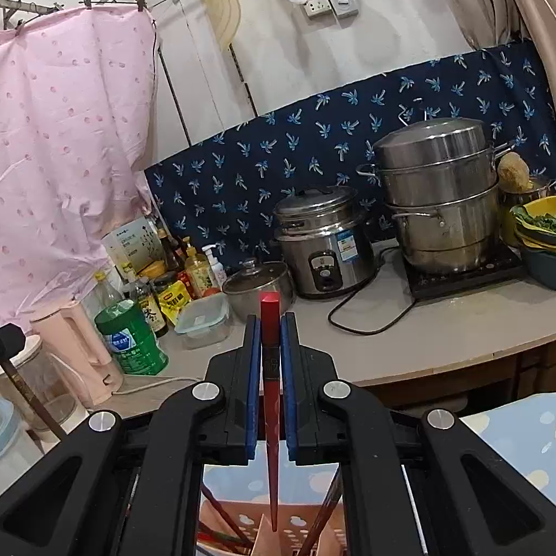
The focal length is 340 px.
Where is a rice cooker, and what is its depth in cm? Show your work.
Pixel: (328, 254)
Edge pixels: (281, 250), (366, 234)
Span in pixels = sqrt((366 - 281)**2 + (250 - 234)**2) = 86 px
Actual span ~ 22.3 cm
Distance = focal length * actual span / span in pixels = 340 * 22.3 / 86 = 88.2 cm
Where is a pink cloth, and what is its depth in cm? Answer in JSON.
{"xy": [33, 159], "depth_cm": 74.4}
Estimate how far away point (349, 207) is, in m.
0.829
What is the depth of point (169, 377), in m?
0.691
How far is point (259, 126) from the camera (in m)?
1.023
